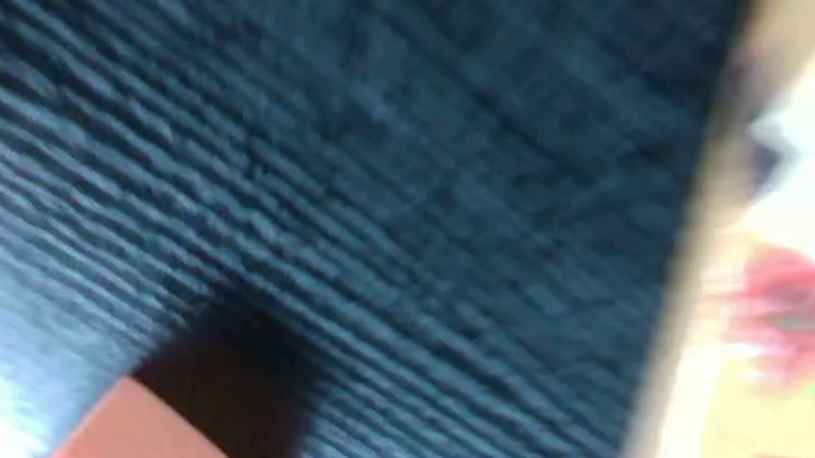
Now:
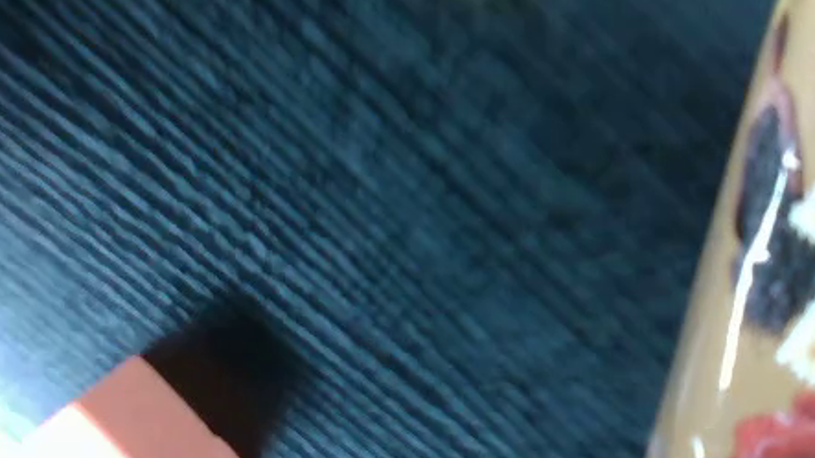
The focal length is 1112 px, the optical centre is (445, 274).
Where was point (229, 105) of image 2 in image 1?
[207, 45]
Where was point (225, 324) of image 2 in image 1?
[233, 327]
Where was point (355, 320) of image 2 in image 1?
[397, 306]
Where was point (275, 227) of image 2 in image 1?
[284, 198]
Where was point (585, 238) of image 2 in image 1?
[683, 172]
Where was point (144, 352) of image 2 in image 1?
[135, 371]
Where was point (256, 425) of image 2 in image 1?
[286, 446]
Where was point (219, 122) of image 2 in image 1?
[198, 69]
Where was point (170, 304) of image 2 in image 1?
[160, 309]
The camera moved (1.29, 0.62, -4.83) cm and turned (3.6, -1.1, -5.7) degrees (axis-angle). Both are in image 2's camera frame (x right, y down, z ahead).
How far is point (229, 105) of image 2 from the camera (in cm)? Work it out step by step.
Match in image 1: (207, 45)
Lens distortion: small
Without the rotation = (207, 45) rotated by (-3.6, 1.1, 5.7) degrees = (252, 97)
Parallax in x = 252 - 229 = 23 px
Pixels from centre = 252 - 445 = -193 px
Depth = (focal length * move right - pixels from centre * move ahead) / parallax = (1112 * 1.29 - (-193) * (-4.83)) / 23 = (1434.48 - 932.19) / 23 = 502.29 / 23 = 21.8 cm
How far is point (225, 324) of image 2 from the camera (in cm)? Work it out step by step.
Match in image 1: (233, 327)
Lens distortion: small
Without the rotation = (233, 327) rotated by (-3.6, 1.1, 5.7) degrees = (246, 377)
Parallax in y = 377 - 324 = 53 px
Pixels from centre = 377 - 274 = 103 px
Depth = (focal length * move down - pixels from centre * move ahead) / parallax = (1112 * 0.62 - 103 * (-4.83)) / 53 = (689.44 - (-497.49)) / 53 = 1186.93 / 53 = 22.4 cm
